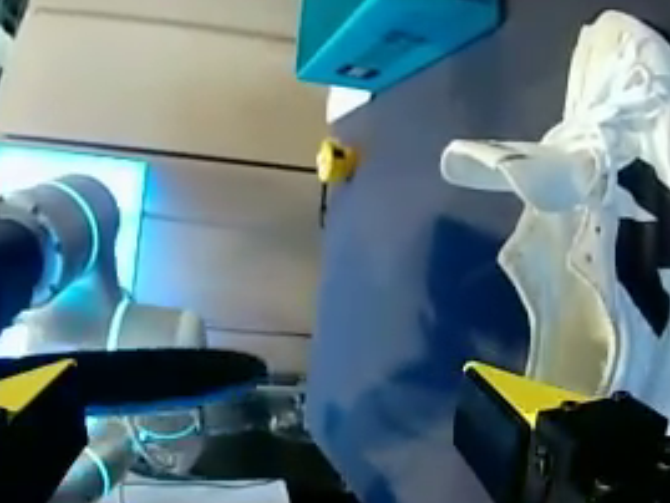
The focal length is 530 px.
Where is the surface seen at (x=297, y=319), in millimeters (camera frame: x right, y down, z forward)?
(-159, 300, 2273)

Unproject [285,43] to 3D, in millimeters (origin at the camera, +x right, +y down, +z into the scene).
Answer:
(-215, -940, 2237)

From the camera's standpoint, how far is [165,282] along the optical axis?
6.719 ft

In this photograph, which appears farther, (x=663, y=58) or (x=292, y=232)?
(x=292, y=232)

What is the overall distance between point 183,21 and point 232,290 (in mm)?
1200

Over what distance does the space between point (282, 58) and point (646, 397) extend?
2.212 meters

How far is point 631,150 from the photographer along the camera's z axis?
0.270 m

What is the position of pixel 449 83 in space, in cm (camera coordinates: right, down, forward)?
(14.4, -20.1, 60.7)

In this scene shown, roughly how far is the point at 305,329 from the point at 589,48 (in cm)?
208.6

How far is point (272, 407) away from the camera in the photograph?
7.614 ft

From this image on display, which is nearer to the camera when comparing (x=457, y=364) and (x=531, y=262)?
(x=531, y=262)

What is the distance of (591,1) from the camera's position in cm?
36.9

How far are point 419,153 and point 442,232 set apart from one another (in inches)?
4.98

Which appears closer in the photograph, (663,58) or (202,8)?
(663,58)

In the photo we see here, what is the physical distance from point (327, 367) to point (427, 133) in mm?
505

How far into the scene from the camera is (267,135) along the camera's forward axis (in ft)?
6.954

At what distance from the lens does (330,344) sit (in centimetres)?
97.5

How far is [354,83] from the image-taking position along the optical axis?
78.2 centimetres

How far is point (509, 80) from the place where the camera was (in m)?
0.491

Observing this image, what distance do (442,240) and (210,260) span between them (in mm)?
1600

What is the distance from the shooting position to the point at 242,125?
2095 millimetres

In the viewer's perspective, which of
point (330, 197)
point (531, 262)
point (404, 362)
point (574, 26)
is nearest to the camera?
point (531, 262)

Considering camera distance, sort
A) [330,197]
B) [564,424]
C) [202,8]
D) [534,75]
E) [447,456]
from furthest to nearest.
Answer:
1. [202,8]
2. [330,197]
3. [447,456]
4. [534,75]
5. [564,424]
